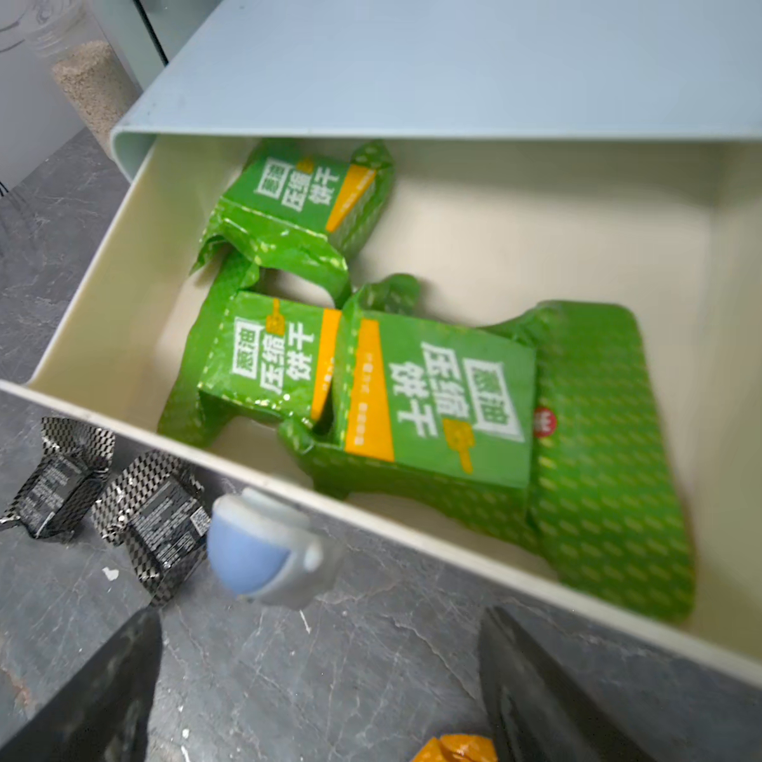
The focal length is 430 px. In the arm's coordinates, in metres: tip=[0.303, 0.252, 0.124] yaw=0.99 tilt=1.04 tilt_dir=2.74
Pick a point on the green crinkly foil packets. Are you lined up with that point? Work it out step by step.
Green crinkly foil packets: pixel (437, 389)
Where the gripper would land if lowered straight down: (397, 643)
Offset right in the picture ≈ 0.031 m
Offset up in the picture ≈ 0.041 m
Picture right, in the arm's axes = (cos(yaw), sin(yaw)) = (cos(0.99), sin(0.99)) = (0.549, 0.836)
Picture up, in the arm's axes = (-sin(yaw), cos(yaw)) = (-0.836, 0.549)
Move = offset right × picture right + offset up × picture up = 0.031 × (0.549, 0.836) + 0.041 × (-0.836, 0.549) = (-0.017, 0.048) m
Target = tip + move = (0.303, 0.252) + (-0.017, 0.048) = (0.286, 0.300) m
Distance to move = √((-0.017)² + 0.048²) = 0.051 m
Lined up (within 0.02 m)? 0.051 ≥ 0.02, so no
